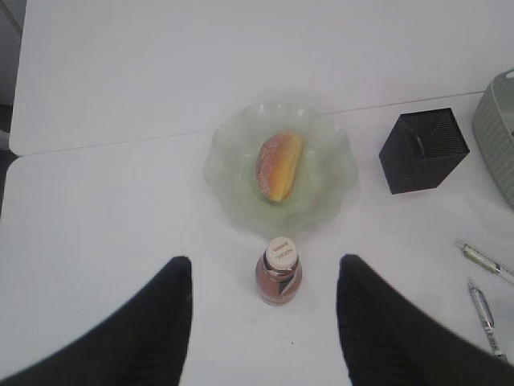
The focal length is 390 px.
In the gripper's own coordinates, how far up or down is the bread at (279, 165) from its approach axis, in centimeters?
10.8cm down
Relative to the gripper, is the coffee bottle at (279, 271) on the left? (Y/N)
N
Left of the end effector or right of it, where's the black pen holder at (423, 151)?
Right
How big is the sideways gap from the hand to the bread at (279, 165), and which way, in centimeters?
2.6cm to the right
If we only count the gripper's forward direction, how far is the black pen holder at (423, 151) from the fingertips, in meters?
0.389m
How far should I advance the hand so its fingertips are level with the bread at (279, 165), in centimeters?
42.7cm
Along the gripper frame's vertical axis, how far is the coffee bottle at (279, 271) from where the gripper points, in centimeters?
16.0cm down
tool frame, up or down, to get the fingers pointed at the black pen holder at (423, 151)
Down
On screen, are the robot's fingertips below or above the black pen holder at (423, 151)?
Below
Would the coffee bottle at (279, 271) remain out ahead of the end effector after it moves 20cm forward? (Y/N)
Y
